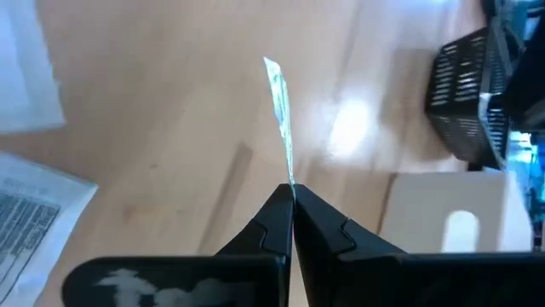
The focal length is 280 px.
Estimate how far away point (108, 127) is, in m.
0.098
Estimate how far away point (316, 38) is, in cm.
17.2
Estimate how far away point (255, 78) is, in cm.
14.1
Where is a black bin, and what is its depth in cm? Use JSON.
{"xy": [472, 69], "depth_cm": 26.8}
